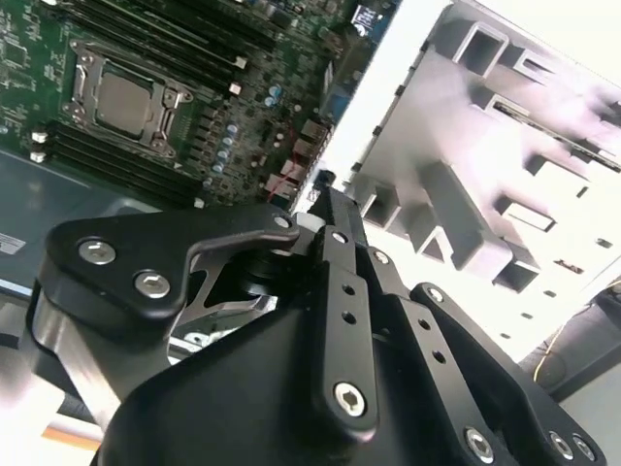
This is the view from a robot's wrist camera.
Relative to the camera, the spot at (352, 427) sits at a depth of 6cm.
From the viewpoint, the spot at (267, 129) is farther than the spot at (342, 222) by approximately 19cm.
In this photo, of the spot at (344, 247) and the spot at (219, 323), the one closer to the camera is the spot at (344, 247).
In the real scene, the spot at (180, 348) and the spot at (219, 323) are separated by 3cm, point to point.
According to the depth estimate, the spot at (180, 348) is 27cm from the camera.
